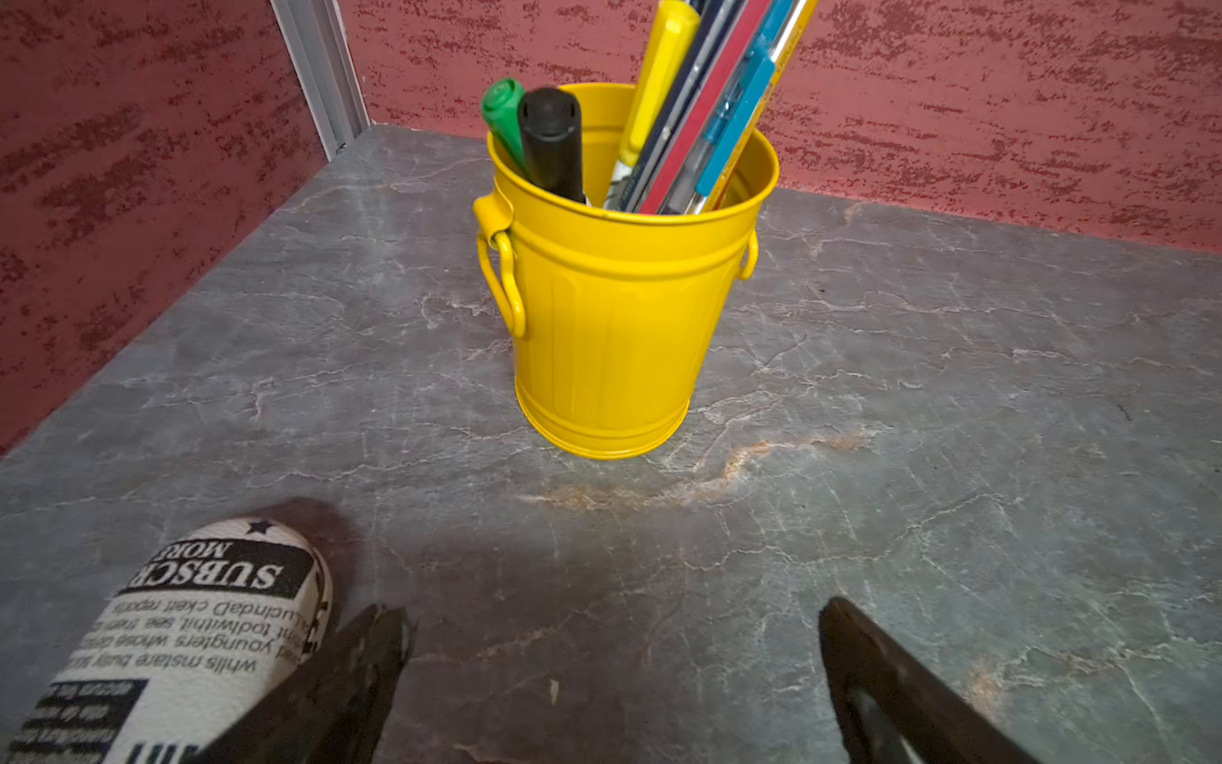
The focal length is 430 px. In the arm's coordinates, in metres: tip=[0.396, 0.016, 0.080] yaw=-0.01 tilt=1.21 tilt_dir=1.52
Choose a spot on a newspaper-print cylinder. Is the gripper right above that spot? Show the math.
Newspaper-print cylinder: at (199, 628)
Where the gripper would land: (587, 682)
Gap right in the image ≈ -0.108 m
Gap up in the image ≈ 0.005 m
Image right, in the arm's axes = (cos(yaw), sin(yaw)) = (cos(-0.01), sin(-0.01)) = (1.000, -0.010)
Image up, in the arm's axes = (-sin(yaw), cos(yaw)) = (0.010, 1.000)
Move = gap right * image right + gap up * image up = -0.108 * (1.000, -0.010) + 0.005 * (0.010, 1.000) = (-0.108, 0.006) m
Goal = tip + move = (0.396, 0.016) + (-0.108, 0.006) = (0.288, 0.022) m
Length of the move = sqrt((-0.108)^2 + 0.006^2) = 0.108 m
Lined up (within 0.02 m)? 0.108 >= 0.02, so no
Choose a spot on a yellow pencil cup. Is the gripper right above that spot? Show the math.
Yellow pencil cup: at (622, 318)
Where the gripper would land: (587, 682)
Gap right in the image ≈ 0.003 m
Gap up in the image ≈ 0.080 m
Image right, in the arm's axes = (cos(yaw), sin(yaw)) = (cos(-0.01), sin(-0.01)) = (1.000, -0.010)
Image up, in the arm's axes = (-sin(yaw), cos(yaw)) = (0.010, 1.000)
Move = gap right * image right + gap up * image up = 0.003 * (1.000, -0.010) + 0.080 * (0.010, 1.000) = (0.004, 0.080) m
Goal = tip + move = (0.396, 0.016) + (0.004, 0.080) = (0.400, 0.096) m
Length of the move = sqrt(0.004^2 + 0.080^2) = 0.080 m
Lined up (within 0.02 m)? 0.080 >= 0.02, so no
